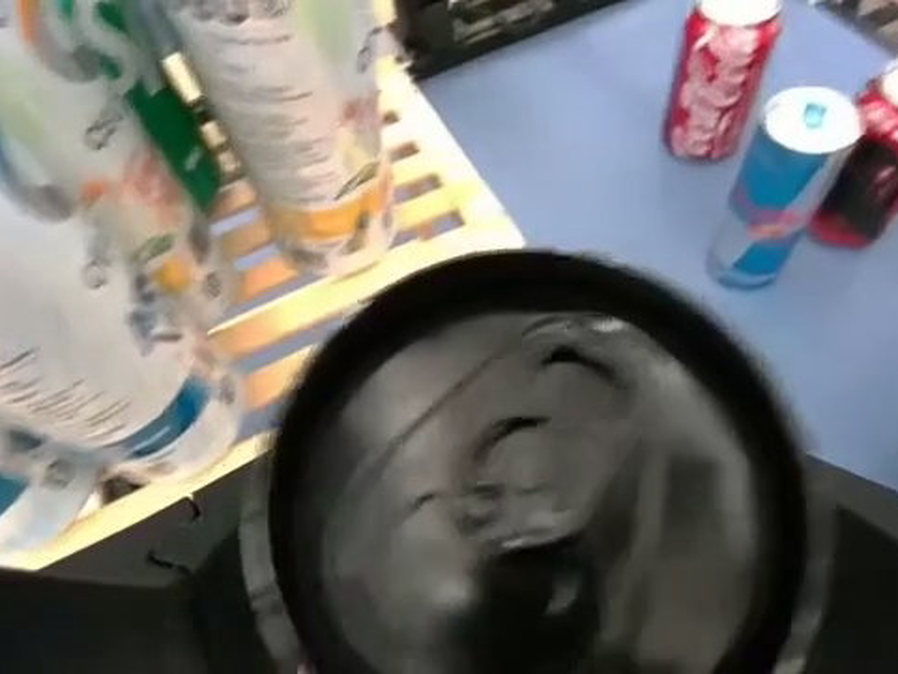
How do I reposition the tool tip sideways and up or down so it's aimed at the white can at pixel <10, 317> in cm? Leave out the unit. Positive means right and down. [-11.3, -1.5]
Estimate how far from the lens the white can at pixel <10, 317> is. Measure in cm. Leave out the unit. 13.4
